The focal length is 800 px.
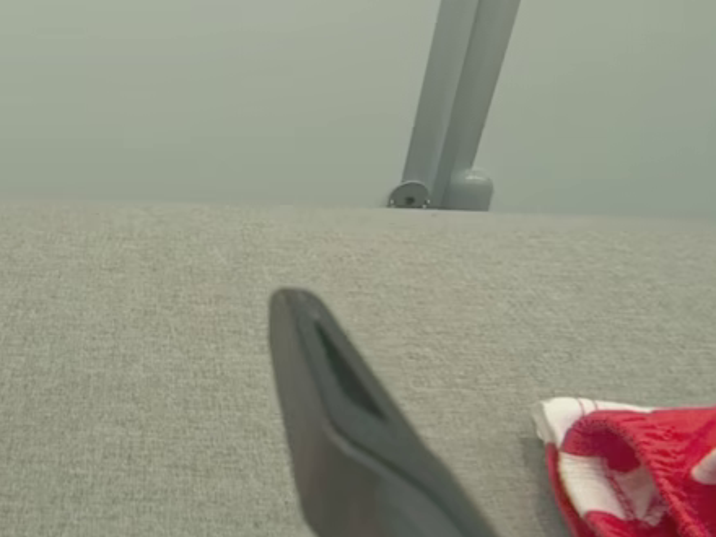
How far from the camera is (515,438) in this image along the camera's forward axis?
29.2cm

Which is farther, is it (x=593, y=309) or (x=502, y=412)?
(x=593, y=309)

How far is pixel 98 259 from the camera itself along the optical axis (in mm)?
345

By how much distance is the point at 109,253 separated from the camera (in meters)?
0.352

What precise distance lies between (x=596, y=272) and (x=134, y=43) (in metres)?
0.412

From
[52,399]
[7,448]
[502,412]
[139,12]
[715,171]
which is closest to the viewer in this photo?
[7,448]

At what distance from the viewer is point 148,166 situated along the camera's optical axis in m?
0.706

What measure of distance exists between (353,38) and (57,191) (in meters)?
0.287

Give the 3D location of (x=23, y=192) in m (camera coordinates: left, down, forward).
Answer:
(0.297, -0.071, 0.686)

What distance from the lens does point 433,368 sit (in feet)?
1.039

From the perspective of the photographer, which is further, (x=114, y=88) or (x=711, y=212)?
(x=711, y=212)

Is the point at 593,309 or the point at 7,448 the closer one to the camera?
the point at 7,448

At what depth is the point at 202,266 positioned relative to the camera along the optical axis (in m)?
0.353

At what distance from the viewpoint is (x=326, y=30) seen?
26.80 inches

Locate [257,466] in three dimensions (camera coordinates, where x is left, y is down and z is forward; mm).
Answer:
(30, 63, 256)

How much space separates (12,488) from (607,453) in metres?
0.170

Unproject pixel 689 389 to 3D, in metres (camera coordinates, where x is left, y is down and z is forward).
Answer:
(-0.113, 0.043, 0.334)

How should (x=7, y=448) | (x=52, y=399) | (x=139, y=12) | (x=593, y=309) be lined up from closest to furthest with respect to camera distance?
(x=7, y=448) → (x=52, y=399) → (x=593, y=309) → (x=139, y=12)

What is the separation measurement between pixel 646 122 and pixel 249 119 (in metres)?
0.347

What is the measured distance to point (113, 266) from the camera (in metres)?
0.341

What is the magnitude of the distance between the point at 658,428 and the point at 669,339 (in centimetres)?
12.1

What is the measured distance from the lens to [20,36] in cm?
61.4

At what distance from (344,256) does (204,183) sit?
37.1 centimetres
